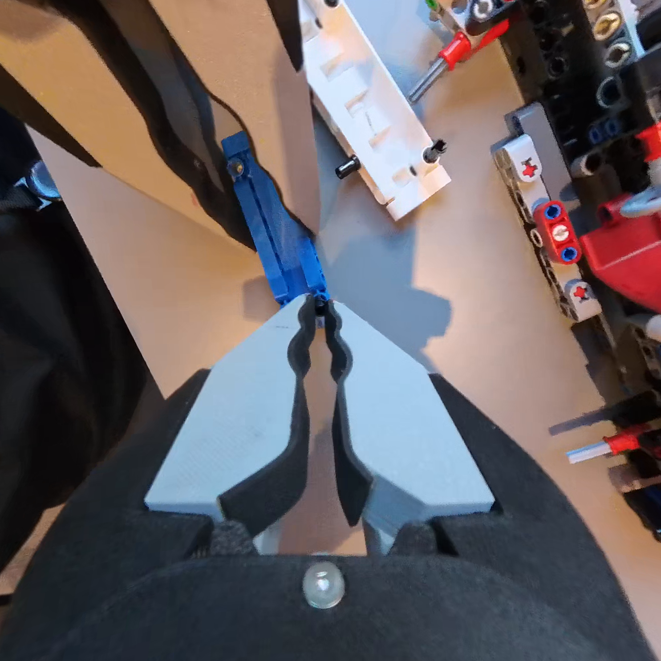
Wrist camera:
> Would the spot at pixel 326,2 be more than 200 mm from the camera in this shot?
no
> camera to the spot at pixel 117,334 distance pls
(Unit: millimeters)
It's 233 mm away.
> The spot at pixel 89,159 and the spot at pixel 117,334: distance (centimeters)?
Straight line: 14.9 cm.
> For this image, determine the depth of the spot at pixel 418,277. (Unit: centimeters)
Its depth is about 15.9 cm.
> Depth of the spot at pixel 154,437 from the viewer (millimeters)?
75 mm, roughly.
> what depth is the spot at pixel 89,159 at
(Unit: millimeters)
Roughly 111 mm from the viewpoint.
